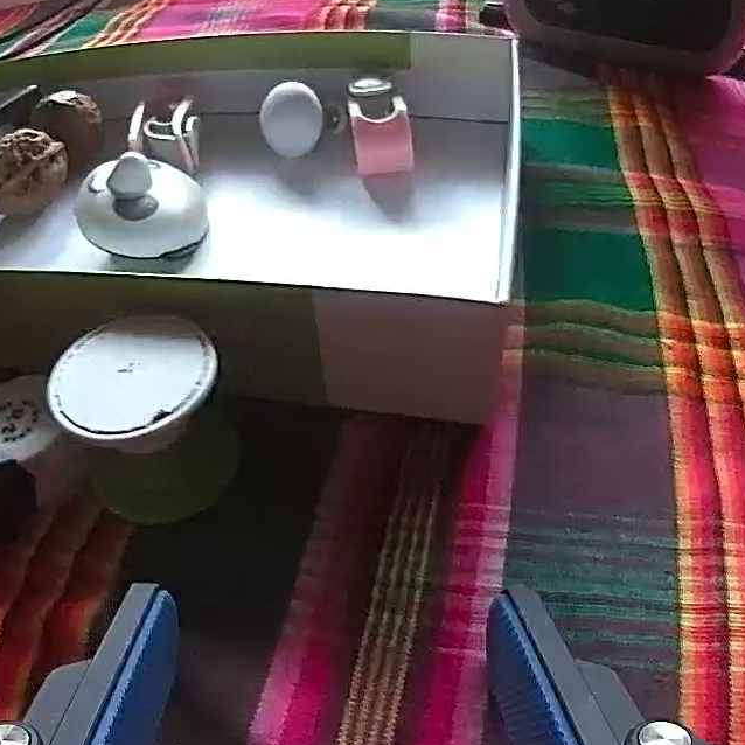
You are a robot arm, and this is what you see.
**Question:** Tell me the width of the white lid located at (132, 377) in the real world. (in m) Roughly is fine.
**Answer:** Somewhere near 0.03 m.

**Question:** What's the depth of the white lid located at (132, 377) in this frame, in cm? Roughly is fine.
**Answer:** The white lid located at (132, 377) sits about 13 cm away.

